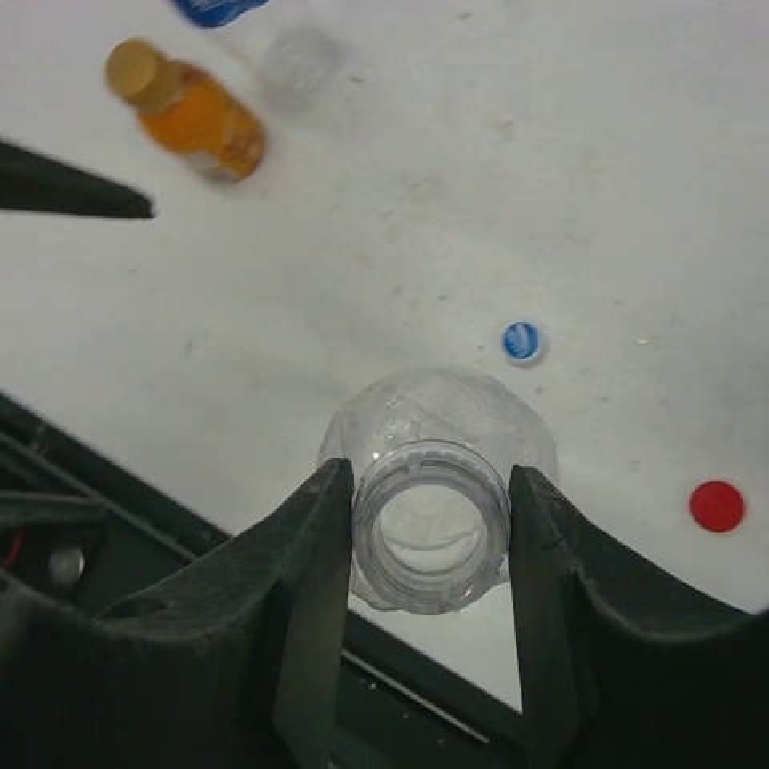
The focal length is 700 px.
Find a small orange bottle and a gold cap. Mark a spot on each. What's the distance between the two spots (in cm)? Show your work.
Small orange bottle: at (201, 124), depth ≈ 47.1 cm
Gold cap: at (140, 72), depth ≈ 43.0 cm
Gap in the image plane ≈ 3.0 cm
Depth gap = 47.1 - 43.0 = 4.1 cm
Total distance = √(gap in the image plane² + depth gap²) = √(3.0² + 4.1²) = 5.1 cm
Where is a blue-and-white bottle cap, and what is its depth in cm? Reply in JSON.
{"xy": [521, 340], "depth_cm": 46.1}
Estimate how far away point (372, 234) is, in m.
0.510
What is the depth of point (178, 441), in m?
0.532
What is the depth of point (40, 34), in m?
0.603
